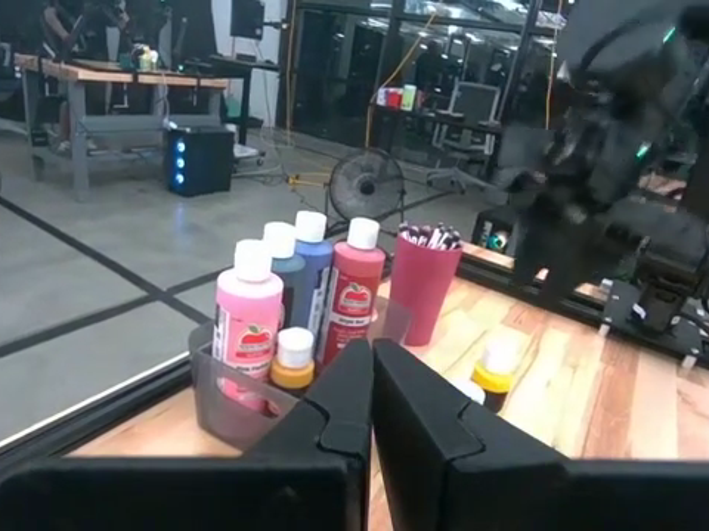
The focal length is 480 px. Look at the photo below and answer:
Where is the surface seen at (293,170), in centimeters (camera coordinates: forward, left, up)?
(462.1, 59.9, 92.0)

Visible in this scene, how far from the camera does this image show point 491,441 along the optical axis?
0.063m

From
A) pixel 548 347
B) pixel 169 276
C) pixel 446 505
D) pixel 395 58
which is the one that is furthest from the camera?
pixel 395 58

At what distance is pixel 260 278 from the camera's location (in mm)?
339

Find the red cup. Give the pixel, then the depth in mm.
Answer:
[424, 283], 543 mm

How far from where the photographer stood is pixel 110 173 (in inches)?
147.88

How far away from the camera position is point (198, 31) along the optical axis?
11.872ft

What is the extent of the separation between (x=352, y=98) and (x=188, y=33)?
6.322ft

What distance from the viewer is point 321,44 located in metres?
4.974

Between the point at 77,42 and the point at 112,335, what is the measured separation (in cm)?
232.4

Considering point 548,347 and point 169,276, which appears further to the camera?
point 169,276

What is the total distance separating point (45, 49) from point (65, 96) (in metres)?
0.407

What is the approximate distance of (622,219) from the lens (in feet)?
1.134

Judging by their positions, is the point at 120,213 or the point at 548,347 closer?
the point at 548,347

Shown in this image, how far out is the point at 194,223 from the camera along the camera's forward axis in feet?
10.252

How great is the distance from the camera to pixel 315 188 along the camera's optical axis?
4.243 meters

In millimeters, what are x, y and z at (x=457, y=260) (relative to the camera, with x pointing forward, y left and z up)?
(544, -115, 6)

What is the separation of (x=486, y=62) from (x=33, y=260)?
13.332 ft
